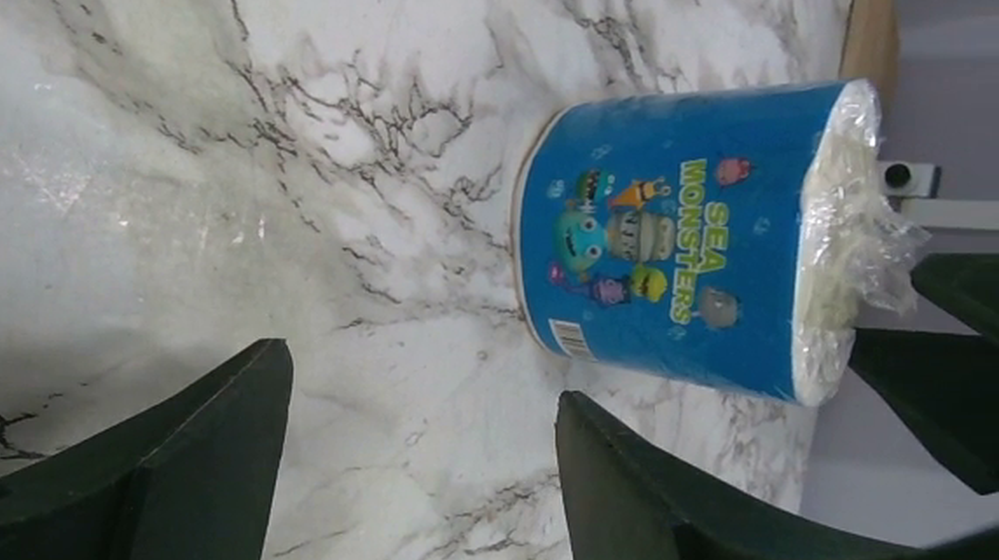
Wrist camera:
After a vertical flip (top swapped with bottom), which half of the image would the blue-printed paper towel roll be in, left or right?
Answer:
Right
Starting from the middle of the photo, should the arm slide right or left to touch the blue-printed paper towel roll?
Answer:
Right
